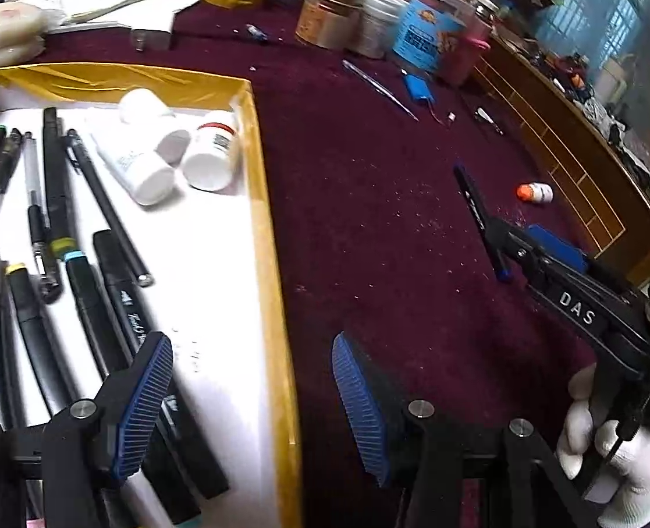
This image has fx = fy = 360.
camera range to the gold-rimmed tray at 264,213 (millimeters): 178
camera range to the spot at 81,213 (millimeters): 175
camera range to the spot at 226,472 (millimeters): 138
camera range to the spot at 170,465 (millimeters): 122
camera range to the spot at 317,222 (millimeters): 249
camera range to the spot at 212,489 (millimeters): 124
